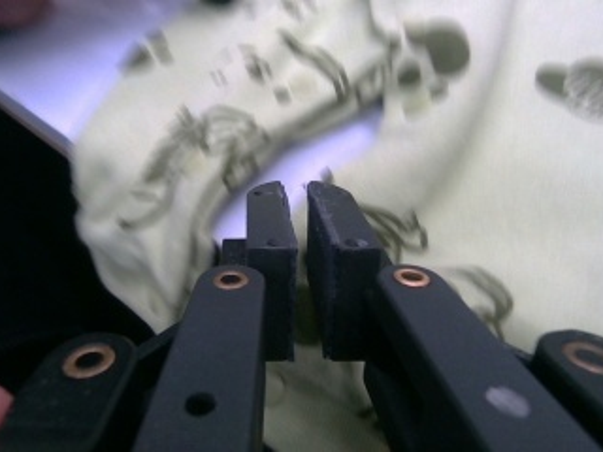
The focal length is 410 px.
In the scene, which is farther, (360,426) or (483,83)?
(483,83)

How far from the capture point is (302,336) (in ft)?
0.330

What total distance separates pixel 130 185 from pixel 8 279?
0.556 ft

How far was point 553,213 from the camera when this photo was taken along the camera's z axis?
0.121m

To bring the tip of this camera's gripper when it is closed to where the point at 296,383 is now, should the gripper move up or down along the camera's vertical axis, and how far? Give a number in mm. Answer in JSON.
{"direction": "down", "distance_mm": 31}

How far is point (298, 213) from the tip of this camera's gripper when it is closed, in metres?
0.011

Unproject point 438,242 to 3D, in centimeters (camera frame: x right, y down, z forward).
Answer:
(3.9, 0.5, 12.0)

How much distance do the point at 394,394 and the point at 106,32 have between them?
0.213m

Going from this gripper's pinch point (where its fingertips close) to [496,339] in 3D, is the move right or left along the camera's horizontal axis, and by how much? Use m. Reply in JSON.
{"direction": "right", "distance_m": 0.029}

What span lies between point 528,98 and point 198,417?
146 mm

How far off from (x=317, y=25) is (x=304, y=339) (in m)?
0.118

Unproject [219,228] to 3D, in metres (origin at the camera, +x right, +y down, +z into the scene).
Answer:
(-0.027, 0.001, 0.134)

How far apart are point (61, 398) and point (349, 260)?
0.053m

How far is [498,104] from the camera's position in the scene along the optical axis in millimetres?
143

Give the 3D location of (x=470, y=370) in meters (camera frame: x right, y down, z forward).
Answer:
(0.022, 0.019, 0.056)

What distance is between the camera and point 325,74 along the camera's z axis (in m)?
0.141

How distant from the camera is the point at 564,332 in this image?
0.067m

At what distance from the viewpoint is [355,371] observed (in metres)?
0.095

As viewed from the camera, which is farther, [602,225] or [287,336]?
[602,225]

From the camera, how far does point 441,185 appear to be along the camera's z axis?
0.128 m

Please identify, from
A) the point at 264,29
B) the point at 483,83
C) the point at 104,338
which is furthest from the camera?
the point at 264,29

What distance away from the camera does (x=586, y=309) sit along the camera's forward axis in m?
0.106

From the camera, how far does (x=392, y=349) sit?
0.076 m

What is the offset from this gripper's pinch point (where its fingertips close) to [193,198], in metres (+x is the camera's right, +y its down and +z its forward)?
(-0.035, -0.016, 0.021)

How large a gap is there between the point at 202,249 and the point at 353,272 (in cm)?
5.6

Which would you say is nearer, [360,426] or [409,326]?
[409,326]

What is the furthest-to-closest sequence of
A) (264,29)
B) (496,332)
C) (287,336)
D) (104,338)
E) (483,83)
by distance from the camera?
1. (264,29)
2. (483,83)
3. (496,332)
4. (287,336)
5. (104,338)
